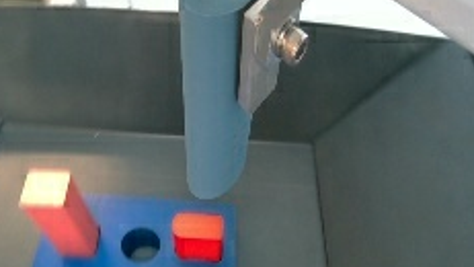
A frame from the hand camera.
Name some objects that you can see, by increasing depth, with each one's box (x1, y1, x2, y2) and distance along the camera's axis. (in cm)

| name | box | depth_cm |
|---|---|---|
| red rectangular block | [18, 170, 98, 257] | 28.5 |
| red rectangular block | [172, 212, 224, 263] | 32.4 |

